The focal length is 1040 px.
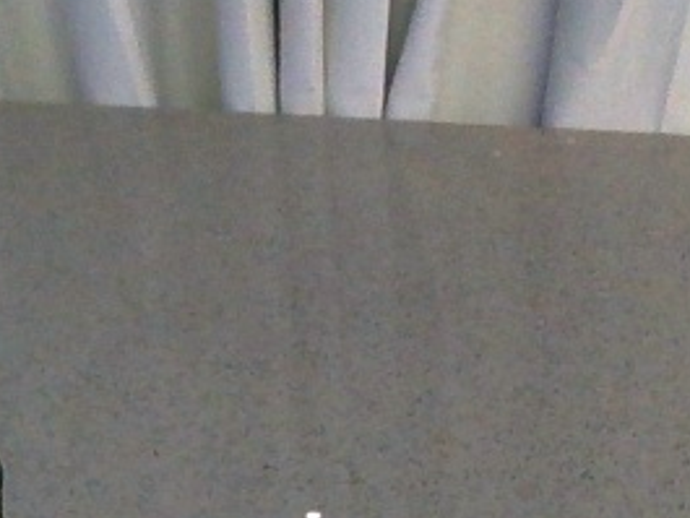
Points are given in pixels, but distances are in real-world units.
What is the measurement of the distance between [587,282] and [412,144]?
0.580 ft

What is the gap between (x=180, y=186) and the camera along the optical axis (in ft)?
2.028

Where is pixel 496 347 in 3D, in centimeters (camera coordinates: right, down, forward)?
(6.9, 4.0, 47.6)

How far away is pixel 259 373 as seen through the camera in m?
0.468

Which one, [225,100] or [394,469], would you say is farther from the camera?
[225,100]

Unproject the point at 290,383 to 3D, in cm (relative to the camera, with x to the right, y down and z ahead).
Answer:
(-2.4, 5.5, 46.0)

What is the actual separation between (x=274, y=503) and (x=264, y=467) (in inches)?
0.81

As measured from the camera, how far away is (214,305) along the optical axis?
0.512 metres

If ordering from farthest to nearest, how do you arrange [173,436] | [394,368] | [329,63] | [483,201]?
[329,63], [483,201], [394,368], [173,436]

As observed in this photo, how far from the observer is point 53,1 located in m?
0.697

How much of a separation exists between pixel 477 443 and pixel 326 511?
0.070 metres

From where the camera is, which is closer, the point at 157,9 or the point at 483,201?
the point at 483,201

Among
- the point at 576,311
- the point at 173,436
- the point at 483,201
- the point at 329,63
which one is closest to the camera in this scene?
the point at 173,436

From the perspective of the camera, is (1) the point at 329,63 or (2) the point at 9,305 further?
(1) the point at 329,63

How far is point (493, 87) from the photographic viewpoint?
0.673m

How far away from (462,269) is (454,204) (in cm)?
6.7

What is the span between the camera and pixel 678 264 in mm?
528

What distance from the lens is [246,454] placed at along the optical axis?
1.388 feet

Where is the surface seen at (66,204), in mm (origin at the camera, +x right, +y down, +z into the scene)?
(-162, -32, 605)

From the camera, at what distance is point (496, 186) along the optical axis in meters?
0.603

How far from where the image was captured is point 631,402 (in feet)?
1.448

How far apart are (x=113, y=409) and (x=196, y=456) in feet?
0.162

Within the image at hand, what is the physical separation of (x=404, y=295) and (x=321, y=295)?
4.1 centimetres
